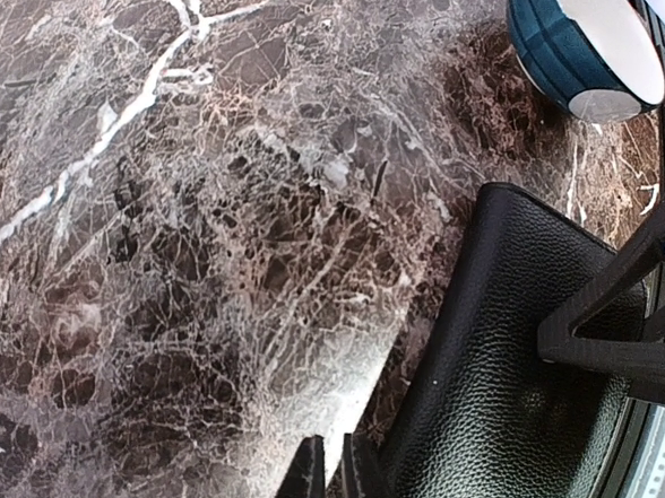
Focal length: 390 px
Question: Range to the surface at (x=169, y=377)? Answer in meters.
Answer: Approx. 0.125 m.

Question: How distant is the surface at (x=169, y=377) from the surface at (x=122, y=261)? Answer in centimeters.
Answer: Approx. 4.5 cm.

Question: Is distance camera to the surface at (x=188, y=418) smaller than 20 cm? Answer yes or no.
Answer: Yes.

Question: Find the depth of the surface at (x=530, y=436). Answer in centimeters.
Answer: Approx. 13.2 cm.

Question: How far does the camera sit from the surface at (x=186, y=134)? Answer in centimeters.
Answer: Approx. 13.8 cm.

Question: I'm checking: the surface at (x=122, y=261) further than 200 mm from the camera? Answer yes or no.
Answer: No.

